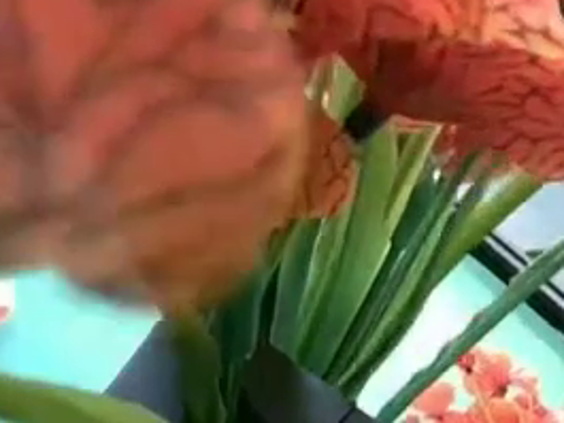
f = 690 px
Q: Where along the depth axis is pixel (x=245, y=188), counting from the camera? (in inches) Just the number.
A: 2.9
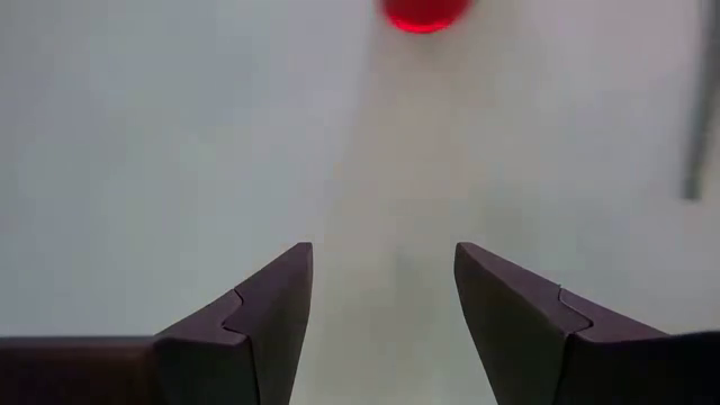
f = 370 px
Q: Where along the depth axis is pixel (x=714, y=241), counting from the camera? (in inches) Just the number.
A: 6.5
